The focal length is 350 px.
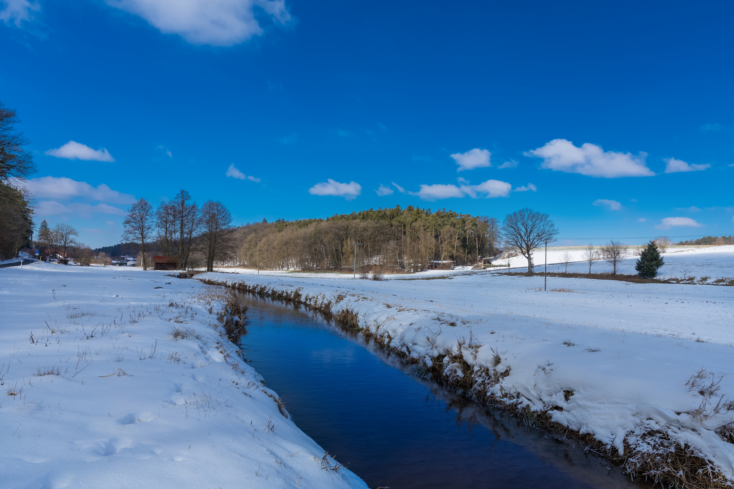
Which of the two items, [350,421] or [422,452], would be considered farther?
[350,421]

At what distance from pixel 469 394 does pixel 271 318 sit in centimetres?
1371

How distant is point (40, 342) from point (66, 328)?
1723 mm

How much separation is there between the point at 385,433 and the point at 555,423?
142 inches

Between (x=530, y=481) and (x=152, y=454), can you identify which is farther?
(x=530, y=481)

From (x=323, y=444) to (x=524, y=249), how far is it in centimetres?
7448

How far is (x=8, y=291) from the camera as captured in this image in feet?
45.2

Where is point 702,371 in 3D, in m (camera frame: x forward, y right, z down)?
(6.81, 6.46, 2.45)

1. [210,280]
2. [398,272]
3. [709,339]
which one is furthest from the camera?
[398,272]

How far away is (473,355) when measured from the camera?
393 inches

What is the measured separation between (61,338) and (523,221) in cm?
7268

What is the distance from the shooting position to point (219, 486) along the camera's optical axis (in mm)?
3061

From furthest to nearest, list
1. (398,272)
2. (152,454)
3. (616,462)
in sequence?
(398,272) → (616,462) → (152,454)

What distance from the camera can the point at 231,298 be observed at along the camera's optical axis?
21.0 metres

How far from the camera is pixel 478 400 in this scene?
29.8ft

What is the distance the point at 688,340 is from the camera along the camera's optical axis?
12.9 meters

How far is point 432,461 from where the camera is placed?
246 inches

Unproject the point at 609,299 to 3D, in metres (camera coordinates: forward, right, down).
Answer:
(31.16, 21.36, 4.89)

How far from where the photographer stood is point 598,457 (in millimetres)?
6383

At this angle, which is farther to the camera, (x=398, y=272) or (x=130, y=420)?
(x=398, y=272)

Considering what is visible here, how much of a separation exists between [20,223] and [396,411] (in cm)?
6578

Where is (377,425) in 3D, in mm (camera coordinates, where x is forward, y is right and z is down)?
(7559, 218, 3876)

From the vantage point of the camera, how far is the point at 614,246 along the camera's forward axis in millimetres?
63844
